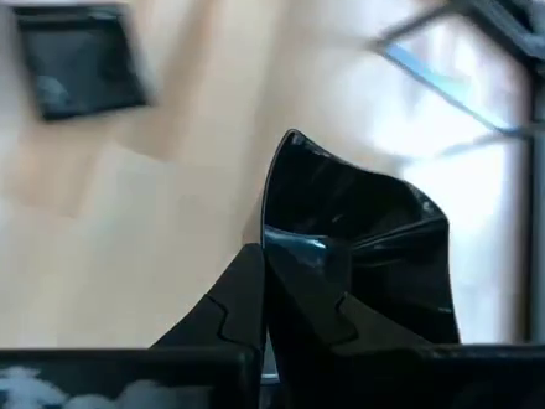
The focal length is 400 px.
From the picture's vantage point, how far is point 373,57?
0.363 m

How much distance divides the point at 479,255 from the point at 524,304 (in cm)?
9.6

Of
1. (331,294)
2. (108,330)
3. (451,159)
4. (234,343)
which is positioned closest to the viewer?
(234,343)

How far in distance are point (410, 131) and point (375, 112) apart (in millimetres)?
46

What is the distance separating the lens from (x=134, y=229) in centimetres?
22.5

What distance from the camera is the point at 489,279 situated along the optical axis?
0.429 meters

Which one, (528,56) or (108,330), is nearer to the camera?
(108,330)

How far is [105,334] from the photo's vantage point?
21.1cm

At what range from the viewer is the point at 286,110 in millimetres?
300

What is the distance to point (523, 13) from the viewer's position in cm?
49.5

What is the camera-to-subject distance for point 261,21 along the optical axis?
29.5cm

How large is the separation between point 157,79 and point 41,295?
5.55 inches

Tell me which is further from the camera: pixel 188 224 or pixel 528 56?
pixel 528 56

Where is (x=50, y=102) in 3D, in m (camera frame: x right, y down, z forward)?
(-0.115, -0.053, 0.196)

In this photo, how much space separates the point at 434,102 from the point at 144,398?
0.424 meters

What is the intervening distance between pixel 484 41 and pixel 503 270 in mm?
254

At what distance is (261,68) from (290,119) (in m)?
0.042

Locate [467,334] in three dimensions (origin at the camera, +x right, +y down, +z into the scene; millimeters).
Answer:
(182, 121, 398)

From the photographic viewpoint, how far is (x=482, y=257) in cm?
42.7

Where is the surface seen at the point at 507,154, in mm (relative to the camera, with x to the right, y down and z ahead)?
(260, -56, 474)

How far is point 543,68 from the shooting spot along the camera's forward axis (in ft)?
1.739

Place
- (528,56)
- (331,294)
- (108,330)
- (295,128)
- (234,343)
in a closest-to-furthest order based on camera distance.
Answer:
(234,343), (331,294), (108,330), (295,128), (528,56)

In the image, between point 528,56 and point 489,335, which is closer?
point 489,335
